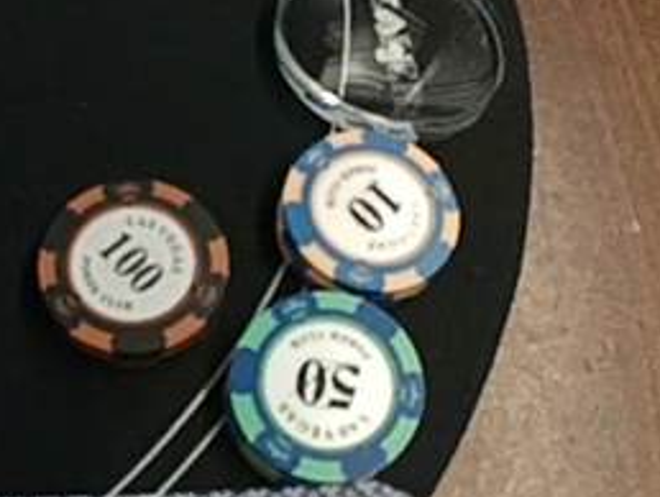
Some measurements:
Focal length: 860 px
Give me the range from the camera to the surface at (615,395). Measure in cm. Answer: The surface at (615,395) sits about 19.6 centimetres away.
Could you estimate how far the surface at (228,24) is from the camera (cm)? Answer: The surface at (228,24) sits about 21.8 centimetres away.
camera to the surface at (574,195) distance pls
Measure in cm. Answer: Roughly 21.7 centimetres from the viewpoint.
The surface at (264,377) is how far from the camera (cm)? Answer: Maybe 17.0 centimetres.
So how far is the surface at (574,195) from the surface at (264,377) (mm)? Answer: About 98 millimetres, straight-line.
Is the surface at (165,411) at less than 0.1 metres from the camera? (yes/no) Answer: No.
